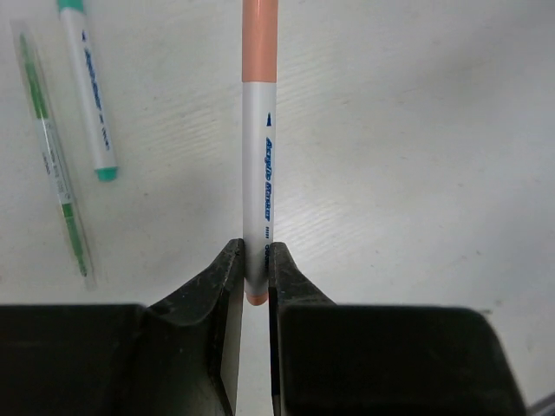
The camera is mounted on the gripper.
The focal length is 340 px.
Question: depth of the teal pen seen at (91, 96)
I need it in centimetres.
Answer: approximately 19.1 centimetres

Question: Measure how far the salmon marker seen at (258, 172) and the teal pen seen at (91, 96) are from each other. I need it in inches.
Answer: approximately 4.9 inches

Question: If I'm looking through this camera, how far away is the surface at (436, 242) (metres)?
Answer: approximately 0.253 metres

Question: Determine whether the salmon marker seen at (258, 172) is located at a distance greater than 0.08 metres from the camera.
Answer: yes

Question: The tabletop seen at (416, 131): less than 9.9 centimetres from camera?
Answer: no

